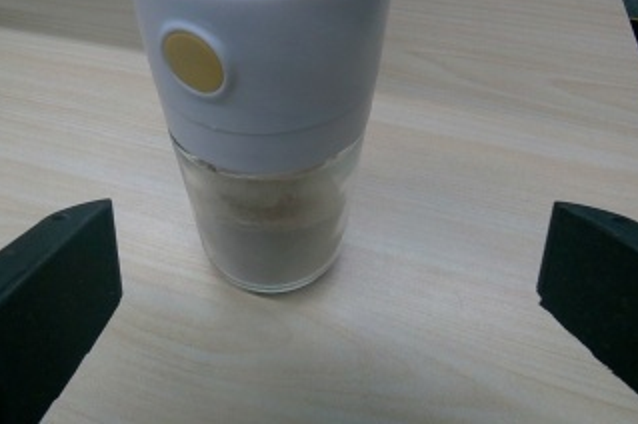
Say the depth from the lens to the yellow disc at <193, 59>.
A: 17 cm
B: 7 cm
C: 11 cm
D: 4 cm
C: 11 cm
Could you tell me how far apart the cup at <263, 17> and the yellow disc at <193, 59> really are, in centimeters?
2 cm.
